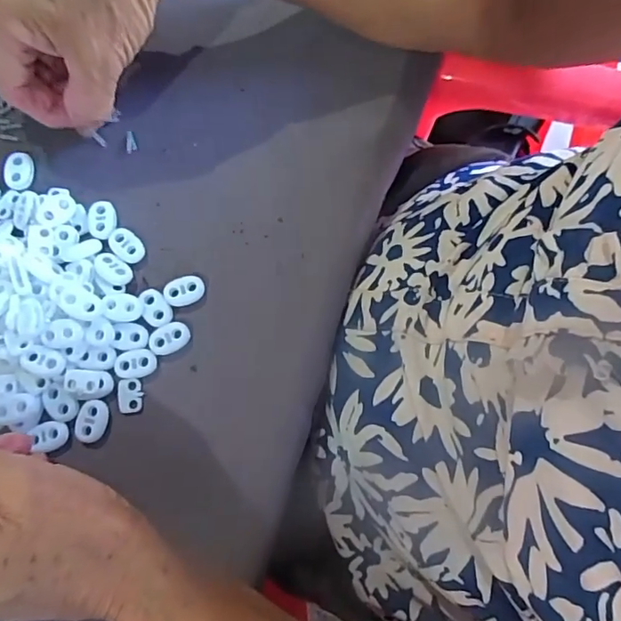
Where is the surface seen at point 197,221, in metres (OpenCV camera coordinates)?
(-0.066, -0.052, 0.297)

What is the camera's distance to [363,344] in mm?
273

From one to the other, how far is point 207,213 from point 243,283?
49mm

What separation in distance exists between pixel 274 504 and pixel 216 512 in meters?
0.030

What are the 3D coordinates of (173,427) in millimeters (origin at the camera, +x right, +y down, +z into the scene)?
(-74, 64, 272)

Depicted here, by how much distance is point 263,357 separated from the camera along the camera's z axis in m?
0.279

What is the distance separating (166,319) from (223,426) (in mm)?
67

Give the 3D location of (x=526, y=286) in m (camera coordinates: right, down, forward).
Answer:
(0.092, -0.010, 0.211)

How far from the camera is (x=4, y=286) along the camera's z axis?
0.881ft

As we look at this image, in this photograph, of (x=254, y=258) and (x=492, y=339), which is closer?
(x=492, y=339)

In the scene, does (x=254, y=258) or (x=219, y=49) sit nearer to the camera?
(x=254, y=258)

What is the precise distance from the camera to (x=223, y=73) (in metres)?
0.317

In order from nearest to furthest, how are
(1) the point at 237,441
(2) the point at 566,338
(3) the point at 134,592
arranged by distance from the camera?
1. (2) the point at 566,338
2. (3) the point at 134,592
3. (1) the point at 237,441

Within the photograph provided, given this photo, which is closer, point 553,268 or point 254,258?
point 553,268

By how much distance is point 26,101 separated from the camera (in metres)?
0.281

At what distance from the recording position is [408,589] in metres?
0.288

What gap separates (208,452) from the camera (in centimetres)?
26.9

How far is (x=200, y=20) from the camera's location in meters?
0.324

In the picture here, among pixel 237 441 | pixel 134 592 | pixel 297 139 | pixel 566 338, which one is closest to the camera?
pixel 566 338

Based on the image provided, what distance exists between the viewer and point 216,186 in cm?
30.2

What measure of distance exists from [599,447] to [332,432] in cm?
16.2

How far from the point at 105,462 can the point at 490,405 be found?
0.199 metres

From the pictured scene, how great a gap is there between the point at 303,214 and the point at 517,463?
0.585 feet
